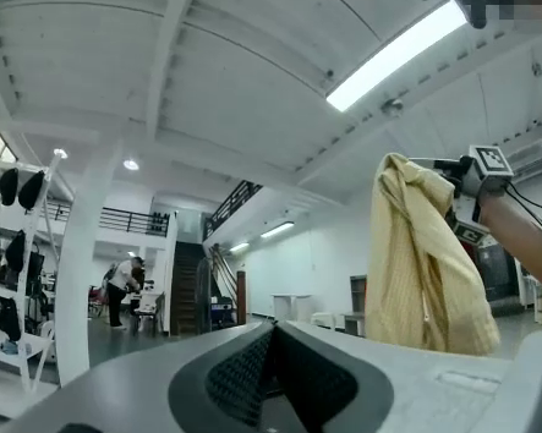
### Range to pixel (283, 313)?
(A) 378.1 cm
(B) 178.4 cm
(A) 378.1 cm

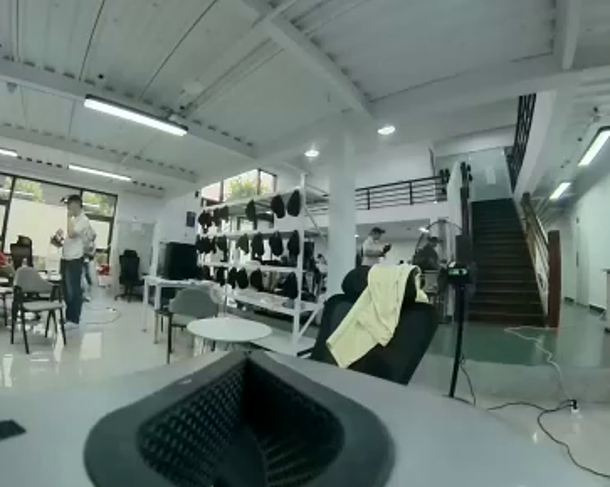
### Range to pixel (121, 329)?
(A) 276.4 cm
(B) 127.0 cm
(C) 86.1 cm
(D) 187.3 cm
(A) 276.4 cm

